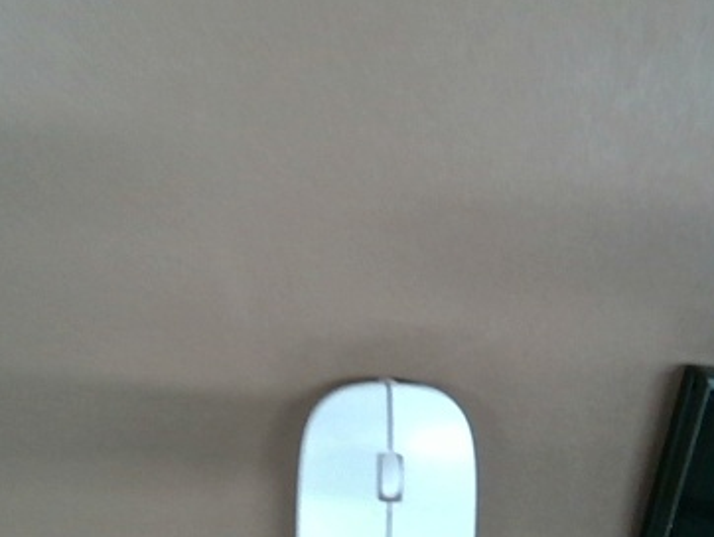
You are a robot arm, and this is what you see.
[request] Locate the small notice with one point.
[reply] I don't see a small notice.
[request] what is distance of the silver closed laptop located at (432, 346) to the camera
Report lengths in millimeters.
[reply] I don't see any silver closed laptop in this image.
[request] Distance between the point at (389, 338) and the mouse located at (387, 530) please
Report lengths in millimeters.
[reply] Approximately 61 millimeters.
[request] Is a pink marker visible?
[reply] no
